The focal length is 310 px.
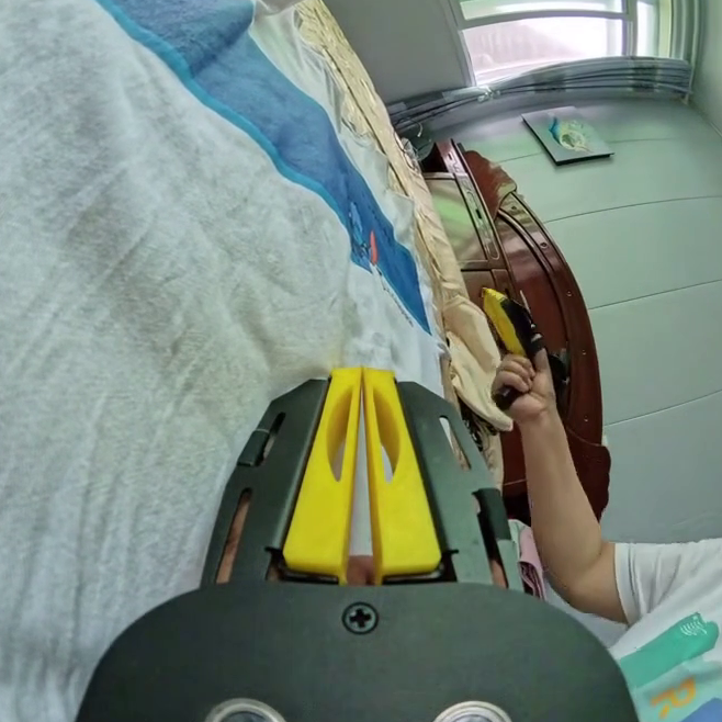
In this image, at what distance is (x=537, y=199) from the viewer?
6.542 feet

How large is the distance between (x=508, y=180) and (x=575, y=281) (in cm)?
104.3

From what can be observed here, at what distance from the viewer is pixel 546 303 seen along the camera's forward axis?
1.668 m

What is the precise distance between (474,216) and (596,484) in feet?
5.924

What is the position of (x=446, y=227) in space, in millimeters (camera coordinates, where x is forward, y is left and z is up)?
(1865, -547, 864)

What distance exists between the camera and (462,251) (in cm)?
177.3

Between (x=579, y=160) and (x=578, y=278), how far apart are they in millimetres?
1205

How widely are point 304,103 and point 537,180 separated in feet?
8.552

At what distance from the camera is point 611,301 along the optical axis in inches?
63.10

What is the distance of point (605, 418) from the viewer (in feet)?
4.815

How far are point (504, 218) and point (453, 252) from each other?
61.1 cm

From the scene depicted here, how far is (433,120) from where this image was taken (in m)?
2.324

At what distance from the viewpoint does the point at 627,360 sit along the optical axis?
1.483m

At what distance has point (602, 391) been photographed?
150.9 cm

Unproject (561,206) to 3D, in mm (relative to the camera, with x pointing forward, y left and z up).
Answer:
(1898, -1506, 1182)

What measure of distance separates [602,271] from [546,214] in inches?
23.74

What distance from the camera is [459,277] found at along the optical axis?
157.5 cm

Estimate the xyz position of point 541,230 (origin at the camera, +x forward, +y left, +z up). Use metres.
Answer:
(1.859, -1.259, 0.924)
